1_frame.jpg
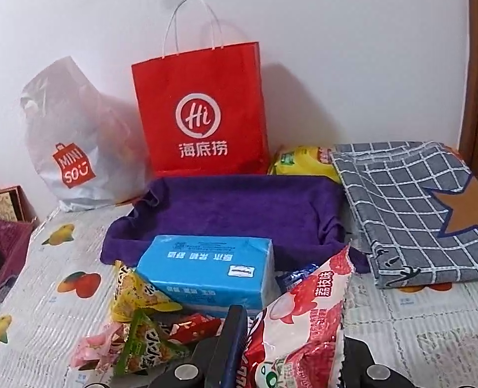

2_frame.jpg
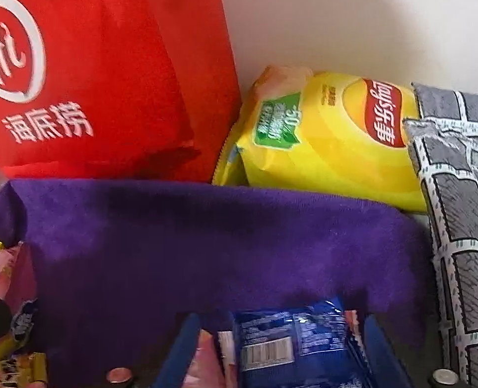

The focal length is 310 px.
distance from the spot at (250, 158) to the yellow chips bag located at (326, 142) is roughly 0.05 m
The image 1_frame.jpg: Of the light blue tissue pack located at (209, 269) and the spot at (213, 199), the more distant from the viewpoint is the spot at (213, 199).
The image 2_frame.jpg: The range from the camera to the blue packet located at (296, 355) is 0.11 m.
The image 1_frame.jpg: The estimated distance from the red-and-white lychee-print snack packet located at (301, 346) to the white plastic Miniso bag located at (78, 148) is 0.58 m.
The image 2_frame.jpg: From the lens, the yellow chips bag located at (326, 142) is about 0.18 m away.
